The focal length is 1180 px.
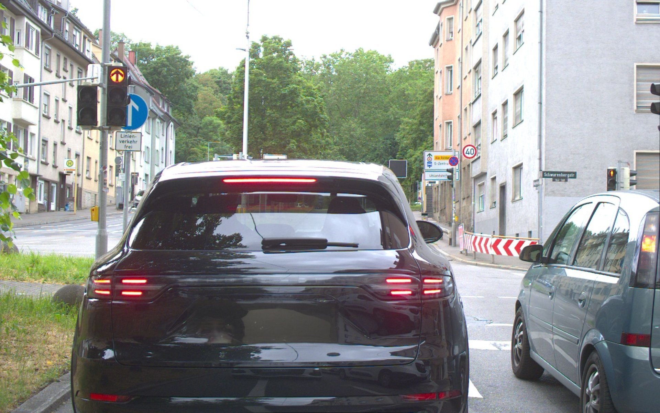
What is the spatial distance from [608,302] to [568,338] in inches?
39.4

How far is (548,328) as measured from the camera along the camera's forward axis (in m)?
9.05

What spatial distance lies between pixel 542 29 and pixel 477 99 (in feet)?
52.8

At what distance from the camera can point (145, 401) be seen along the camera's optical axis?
520 cm

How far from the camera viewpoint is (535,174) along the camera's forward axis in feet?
128

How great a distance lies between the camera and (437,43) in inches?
2939

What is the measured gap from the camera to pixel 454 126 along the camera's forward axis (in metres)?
64.8

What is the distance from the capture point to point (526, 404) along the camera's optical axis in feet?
27.0

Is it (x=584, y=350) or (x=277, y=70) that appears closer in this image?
(x=584, y=350)

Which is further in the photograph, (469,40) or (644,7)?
(469,40)

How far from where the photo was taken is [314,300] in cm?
516

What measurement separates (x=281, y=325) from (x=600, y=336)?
284cm

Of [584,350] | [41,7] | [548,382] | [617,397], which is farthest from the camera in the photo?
[41,7]

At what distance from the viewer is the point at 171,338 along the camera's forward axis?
522 cm

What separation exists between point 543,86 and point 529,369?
2893 centimetres

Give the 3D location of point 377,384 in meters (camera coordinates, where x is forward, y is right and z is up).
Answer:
(5.20, 0.22, -0.80)

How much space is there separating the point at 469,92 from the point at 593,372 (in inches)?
2059

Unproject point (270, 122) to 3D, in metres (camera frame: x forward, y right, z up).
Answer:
(60.97, -2.96, 4.12)

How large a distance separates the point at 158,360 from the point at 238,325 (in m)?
0.39

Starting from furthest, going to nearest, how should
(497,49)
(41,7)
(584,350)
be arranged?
(41,7) > (497,49) > (584,350)

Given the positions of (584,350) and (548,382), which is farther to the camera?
(548,382)

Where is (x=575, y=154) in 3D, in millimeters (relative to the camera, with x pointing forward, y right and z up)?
(36438, 7655, 1485)

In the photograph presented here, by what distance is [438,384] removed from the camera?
5.24 m
